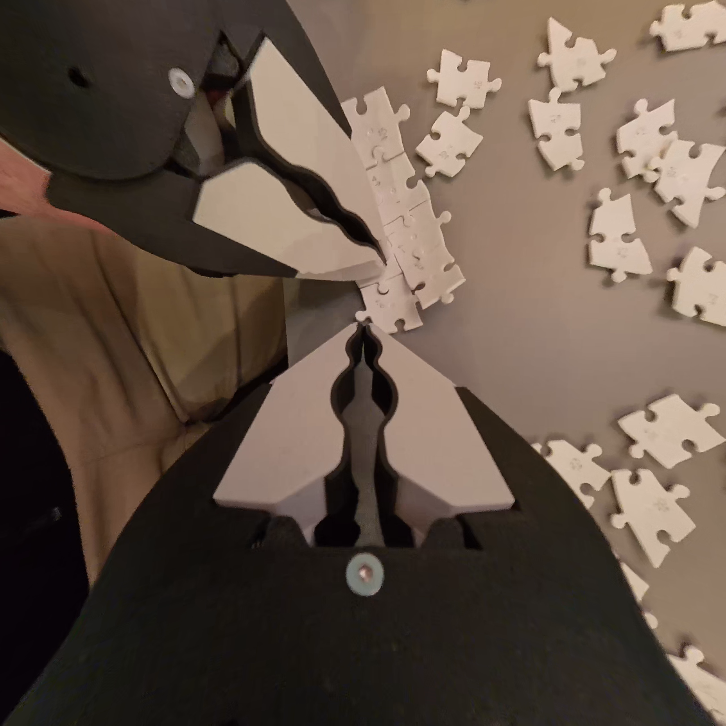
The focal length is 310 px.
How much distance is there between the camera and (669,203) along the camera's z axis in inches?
5.99

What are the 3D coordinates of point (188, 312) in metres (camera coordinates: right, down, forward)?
(-0.138, -0.041, 0.250)

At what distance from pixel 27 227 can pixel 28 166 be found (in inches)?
7.12

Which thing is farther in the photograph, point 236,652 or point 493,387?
point 493,387

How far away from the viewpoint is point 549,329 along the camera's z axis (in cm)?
15.6

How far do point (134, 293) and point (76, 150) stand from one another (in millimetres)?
186

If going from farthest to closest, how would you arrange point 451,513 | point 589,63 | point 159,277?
point 159,277 > point 589,63 > point 451,513

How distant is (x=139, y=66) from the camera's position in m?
0.080

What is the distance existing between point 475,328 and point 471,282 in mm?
24

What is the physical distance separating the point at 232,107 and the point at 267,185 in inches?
1.42

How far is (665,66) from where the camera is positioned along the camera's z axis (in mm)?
158

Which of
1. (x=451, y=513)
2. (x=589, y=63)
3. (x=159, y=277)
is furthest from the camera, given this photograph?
(x=159, y=277)

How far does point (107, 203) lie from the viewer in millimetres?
86

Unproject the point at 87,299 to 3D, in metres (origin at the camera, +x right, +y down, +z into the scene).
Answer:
(-0.194, -0.046, 0.222)

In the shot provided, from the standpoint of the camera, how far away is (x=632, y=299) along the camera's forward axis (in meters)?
0.151

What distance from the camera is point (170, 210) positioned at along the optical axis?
0.312 feet

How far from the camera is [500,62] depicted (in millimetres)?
172

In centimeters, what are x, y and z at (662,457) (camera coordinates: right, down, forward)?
(13.4, 4.2, 14.1)

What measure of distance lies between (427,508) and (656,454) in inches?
5.52

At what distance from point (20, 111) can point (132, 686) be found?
11.2cm

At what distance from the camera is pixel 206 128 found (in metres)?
0.110

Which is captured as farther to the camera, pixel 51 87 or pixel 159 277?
pixel 159 277

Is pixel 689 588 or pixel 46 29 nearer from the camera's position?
pixel 46 29
